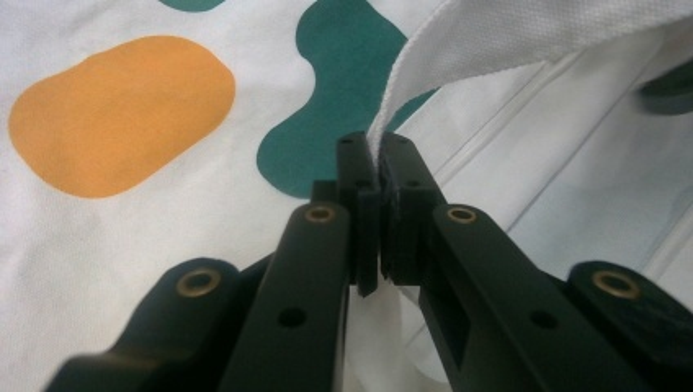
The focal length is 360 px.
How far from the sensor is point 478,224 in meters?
0.076

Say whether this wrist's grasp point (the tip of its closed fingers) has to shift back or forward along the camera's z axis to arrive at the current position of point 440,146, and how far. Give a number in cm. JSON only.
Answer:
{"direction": "forward", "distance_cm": 5.6}

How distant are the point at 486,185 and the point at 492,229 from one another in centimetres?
8.9

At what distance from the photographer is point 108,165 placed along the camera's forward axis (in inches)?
6.07

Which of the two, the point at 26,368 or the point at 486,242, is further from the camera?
the point at 26,368

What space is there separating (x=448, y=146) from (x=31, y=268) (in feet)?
0.584

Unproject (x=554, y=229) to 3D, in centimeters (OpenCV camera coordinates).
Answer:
(8.9, 1.4, 15.1)

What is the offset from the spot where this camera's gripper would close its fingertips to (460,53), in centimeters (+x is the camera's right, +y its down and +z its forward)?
(3.4, -4.3, 1.1)

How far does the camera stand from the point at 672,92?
0.522 ft

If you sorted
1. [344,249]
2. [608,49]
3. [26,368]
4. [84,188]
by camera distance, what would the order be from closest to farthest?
[344,249]
[26,368]
[84,188]
[608,49]

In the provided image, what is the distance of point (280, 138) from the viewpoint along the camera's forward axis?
16.6cm

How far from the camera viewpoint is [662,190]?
156mm

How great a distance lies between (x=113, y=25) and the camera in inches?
7.01

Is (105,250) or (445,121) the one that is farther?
(445,121)

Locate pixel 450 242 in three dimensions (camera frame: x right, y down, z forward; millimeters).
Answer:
(21, 9, 70)

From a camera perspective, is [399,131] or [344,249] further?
[399,131]

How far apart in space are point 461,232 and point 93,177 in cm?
15.5

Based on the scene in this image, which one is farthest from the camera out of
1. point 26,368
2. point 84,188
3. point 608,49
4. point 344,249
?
point 608,49

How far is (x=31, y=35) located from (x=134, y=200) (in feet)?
0.321

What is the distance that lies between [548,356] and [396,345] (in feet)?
0.251

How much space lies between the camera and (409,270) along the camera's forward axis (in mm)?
89

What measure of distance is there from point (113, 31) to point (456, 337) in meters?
0.208

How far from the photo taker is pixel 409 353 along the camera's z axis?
118 millimetres

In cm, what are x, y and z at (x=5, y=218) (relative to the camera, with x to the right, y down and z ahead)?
(-13.6, 0.9, 14.0)

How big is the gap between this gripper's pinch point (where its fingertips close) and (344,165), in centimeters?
1.2

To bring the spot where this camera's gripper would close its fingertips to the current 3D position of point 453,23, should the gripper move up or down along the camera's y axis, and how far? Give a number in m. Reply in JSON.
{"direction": "up", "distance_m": 0.048}

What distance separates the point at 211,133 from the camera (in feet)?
0.543
